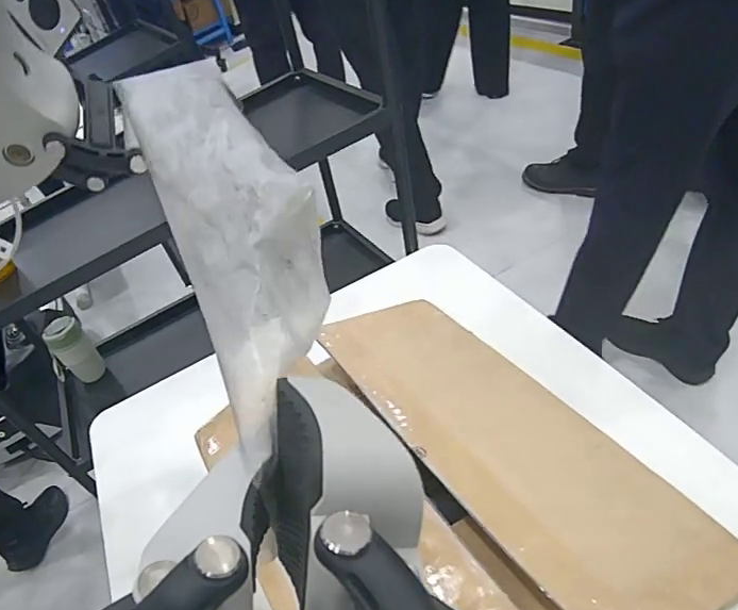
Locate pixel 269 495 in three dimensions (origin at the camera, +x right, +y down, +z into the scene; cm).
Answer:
(-2.1, 4.1, 10.2)

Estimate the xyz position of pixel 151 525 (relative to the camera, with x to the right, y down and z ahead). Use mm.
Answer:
(-245, 250, 522)

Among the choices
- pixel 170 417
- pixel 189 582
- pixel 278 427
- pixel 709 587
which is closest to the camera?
pixel 189 582

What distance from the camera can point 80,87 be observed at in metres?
0.220

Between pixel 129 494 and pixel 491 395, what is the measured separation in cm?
45.2

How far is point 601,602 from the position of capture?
0.249m

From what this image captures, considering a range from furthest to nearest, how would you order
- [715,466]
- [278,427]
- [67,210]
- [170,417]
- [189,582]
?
[67,210]
[170,417]
[715,466]
[278,427]
[189,582]

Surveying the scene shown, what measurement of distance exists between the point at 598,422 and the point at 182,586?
0.523 m

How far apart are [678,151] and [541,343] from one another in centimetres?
47.4

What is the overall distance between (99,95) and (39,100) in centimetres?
3.3

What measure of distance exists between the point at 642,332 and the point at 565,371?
30.45 inches

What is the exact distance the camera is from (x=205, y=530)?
0.083 meters

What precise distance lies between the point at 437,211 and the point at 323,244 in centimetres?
62.6

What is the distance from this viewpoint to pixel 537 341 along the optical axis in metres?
0.615

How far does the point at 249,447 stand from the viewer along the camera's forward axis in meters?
0.104

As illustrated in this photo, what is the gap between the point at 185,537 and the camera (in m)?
0.082

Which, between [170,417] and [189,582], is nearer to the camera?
[189,582]

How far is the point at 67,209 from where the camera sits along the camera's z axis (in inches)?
34.13

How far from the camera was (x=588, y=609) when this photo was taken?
0.248 m

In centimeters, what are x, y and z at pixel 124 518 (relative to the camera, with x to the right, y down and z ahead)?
(-28.2, 24.8, 53.2)

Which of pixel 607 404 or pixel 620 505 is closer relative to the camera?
pixel 620 505

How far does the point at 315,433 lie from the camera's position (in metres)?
0.096
